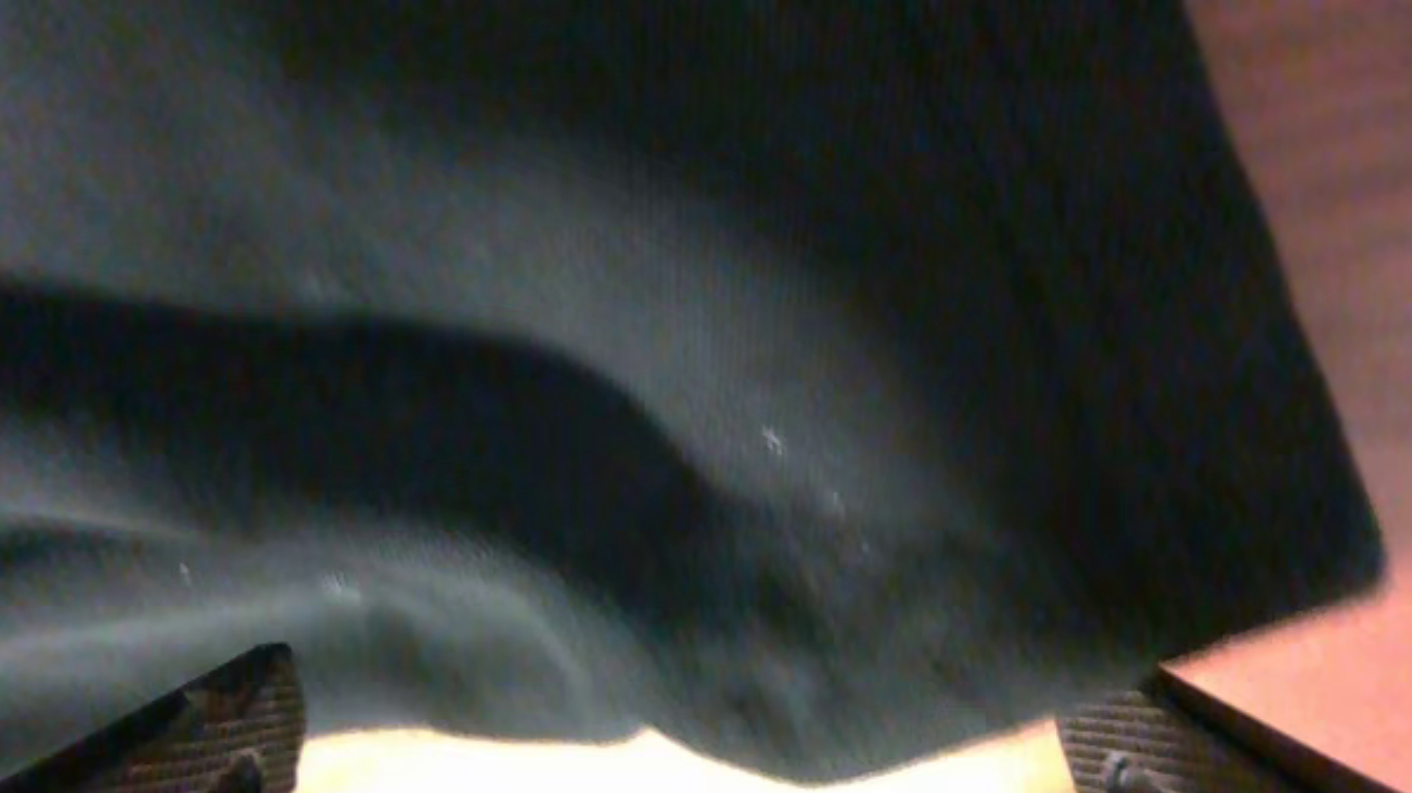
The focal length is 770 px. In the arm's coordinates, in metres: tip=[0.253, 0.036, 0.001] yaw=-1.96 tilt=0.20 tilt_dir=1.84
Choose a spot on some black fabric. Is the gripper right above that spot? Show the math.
Black fabric: pixel (669, 365)
Spot straight below the gripper: (691, 614)
Gap right in the picture ≈ -0.004 m
Gap up in the picture ≈ 0.038 m
Picture right, in the arm's axes = (cos(yaw), sin(yaw)) = (cos(-1.96), sin(-1.96)) = (-0.379, -0.925)
Picture up, in the arm's axes = (-sin(yaw), cos(yaw)) = (0.925, -0.379)
Move = gap right · picture right + gap up · picture up = -0.004 · (-0.379, -0.925) + 0.038 · (0.925, -0.379) = (0.037, -0.011) m
Target = tip + move = (0.253, 0.036) + (0.037, -0.011) = (0.290, 0.025) m
Length of the move = √(0.037² + (-0.011)²) = 0.039 m
Lined up (within 0.02 m)? 0.039 ≥ 0.02, so no
